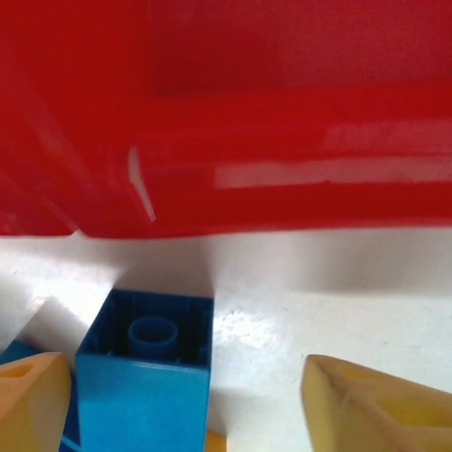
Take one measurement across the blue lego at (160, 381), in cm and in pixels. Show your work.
True size ≈ 3.2 cm
Opposite edges: (76, 378), (209, 384)
Apparent size = √((209 − 76)² + (384 − 378)²) = 133 px
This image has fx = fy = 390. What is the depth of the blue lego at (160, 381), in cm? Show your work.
Depth = focal length × true size / apparent size = 390 × 3.2 / 133 = 9.4 cm
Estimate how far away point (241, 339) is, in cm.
11.9
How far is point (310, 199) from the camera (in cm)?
6.5
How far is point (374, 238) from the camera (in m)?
0.103
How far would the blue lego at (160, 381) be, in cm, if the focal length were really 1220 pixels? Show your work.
Depth = focal length × true size / apparent size = 1220 × 3.2 / 133 = 29.4 cm
